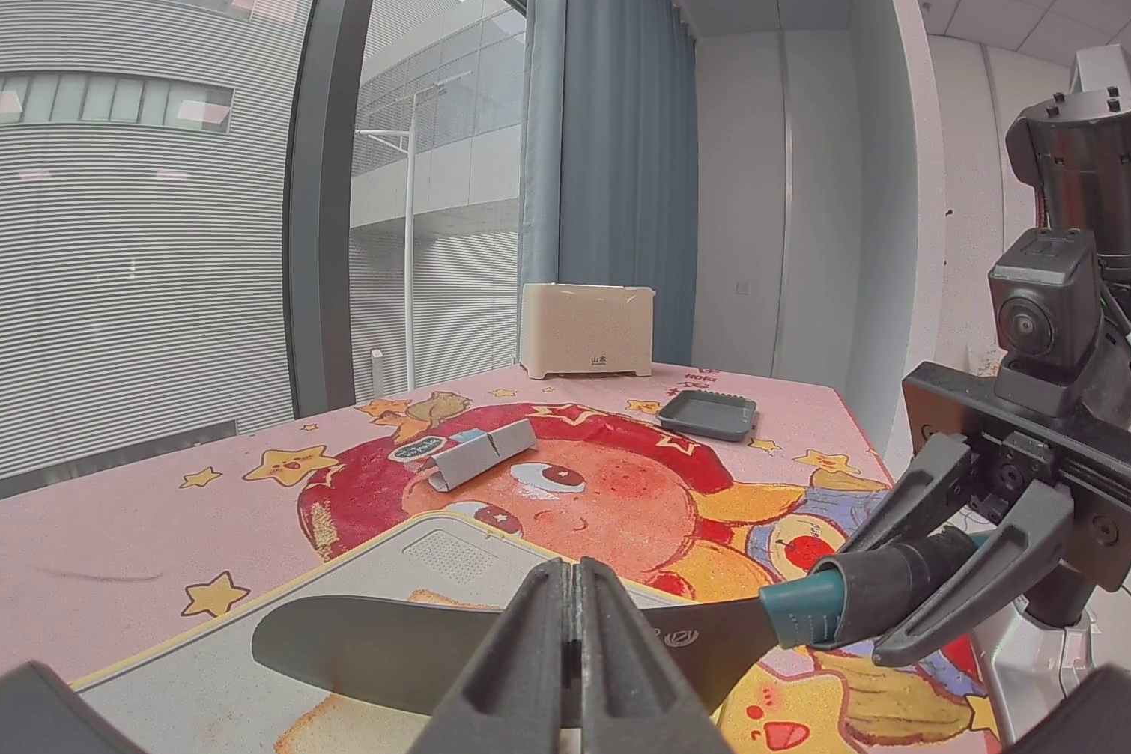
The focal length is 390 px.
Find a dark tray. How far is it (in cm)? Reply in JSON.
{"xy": [686, 406], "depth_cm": 52.1}
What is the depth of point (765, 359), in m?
2.42
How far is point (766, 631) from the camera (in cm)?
7.5
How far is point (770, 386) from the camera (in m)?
0.66
